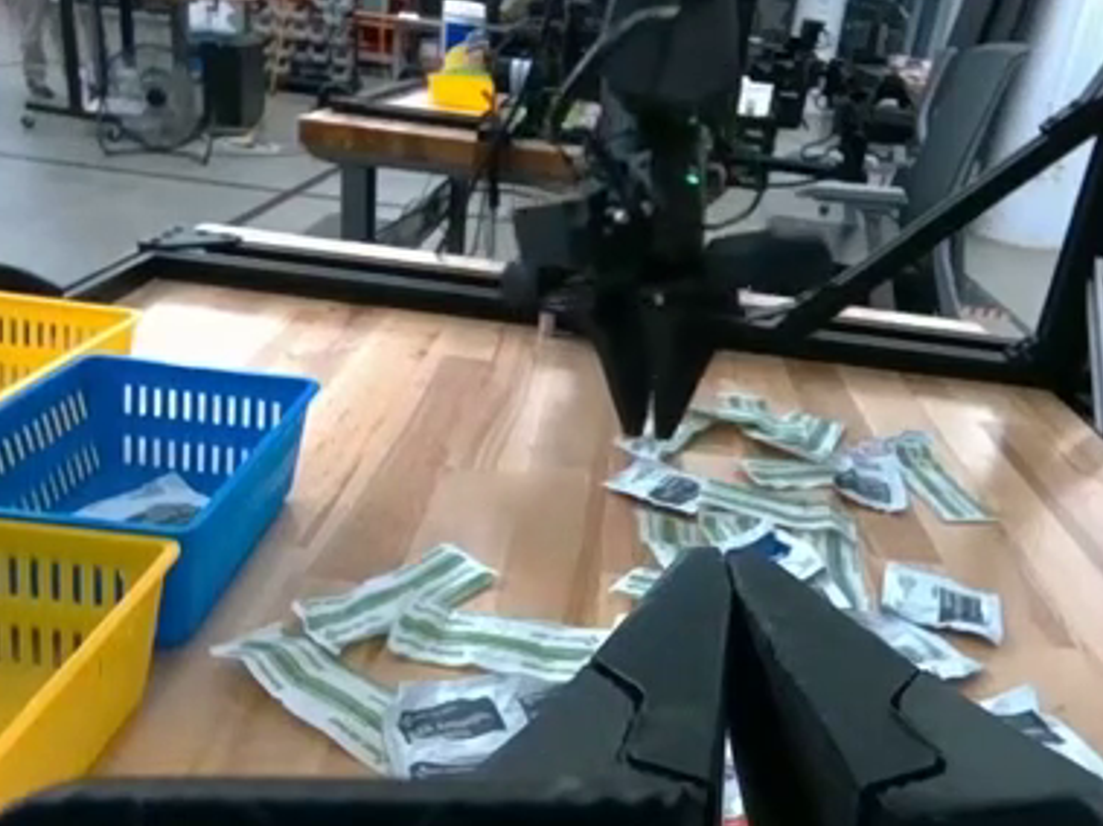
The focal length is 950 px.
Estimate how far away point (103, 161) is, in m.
4.169
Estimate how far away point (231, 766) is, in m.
0.303
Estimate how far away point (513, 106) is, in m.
1.783
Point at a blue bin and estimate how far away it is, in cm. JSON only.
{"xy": [129, 420], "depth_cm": 45.1}
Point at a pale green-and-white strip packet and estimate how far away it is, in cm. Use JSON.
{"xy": [344, 620], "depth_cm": 37.7}
